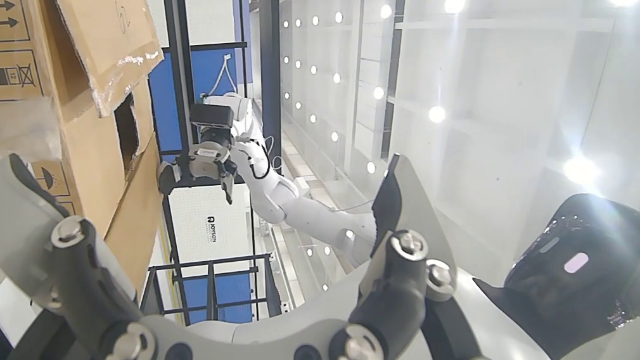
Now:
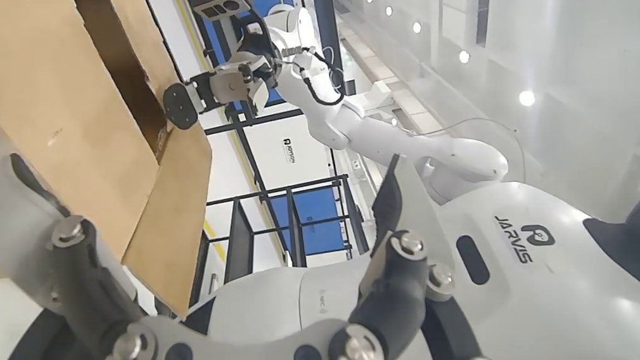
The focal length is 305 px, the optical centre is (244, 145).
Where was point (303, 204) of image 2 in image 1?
[219, 284]
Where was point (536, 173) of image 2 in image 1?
hidden
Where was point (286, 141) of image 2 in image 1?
[209, 218]
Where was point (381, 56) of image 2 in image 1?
[303, 155]
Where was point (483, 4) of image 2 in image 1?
[387, 126]
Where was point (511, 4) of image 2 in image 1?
[408, 130]
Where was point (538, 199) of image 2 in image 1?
hidden
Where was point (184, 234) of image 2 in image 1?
[140, 255]
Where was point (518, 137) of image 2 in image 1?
hidden
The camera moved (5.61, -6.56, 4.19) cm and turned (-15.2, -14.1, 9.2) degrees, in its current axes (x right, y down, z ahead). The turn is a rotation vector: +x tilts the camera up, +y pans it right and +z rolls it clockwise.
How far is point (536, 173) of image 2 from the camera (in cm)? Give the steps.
Same point in image 1: hidden, so can't triangulate
Estimated depth ≈ 412.7 cm
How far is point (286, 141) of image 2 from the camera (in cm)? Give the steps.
Same point in image 1: (209, 218)
Lens distortion: small
Without the rotation = (209, 218) rotated by (15.2, 14.1, -9.2) degrees = (290, 134)
Parallax in y = 134 − 141 = -7 px, too small to triangulate
Estimated depth ≈ 354.1 cm
